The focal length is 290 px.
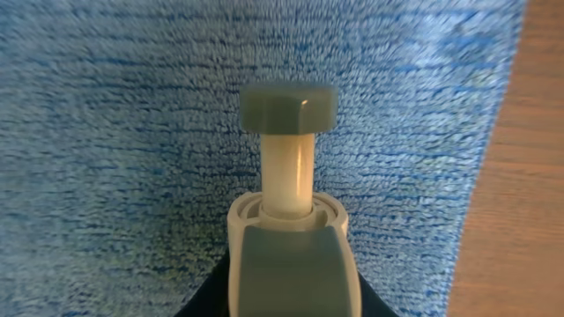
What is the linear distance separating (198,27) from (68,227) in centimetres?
8.7

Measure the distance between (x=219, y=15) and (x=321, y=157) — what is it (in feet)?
0.19

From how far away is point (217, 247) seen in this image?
107 millimetres

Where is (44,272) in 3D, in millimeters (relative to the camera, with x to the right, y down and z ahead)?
(-89, 44, 109)

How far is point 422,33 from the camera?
0.298 ft

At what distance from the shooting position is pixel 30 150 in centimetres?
10.1

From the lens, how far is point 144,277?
109 millimetres

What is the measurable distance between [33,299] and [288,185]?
0.12m

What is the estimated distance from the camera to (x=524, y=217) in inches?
4.24

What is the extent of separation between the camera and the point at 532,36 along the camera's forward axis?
97 mm

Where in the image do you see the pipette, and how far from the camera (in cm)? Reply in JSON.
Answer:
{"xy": [290, 167], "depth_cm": 7.3}

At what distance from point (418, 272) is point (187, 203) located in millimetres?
91

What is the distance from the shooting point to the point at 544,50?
3.84 inches

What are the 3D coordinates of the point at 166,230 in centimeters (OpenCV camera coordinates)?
(-4.1, 2.6, 10.6)

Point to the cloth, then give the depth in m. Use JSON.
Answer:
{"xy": [115, 132], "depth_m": 0.100}

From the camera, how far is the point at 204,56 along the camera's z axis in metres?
0.10
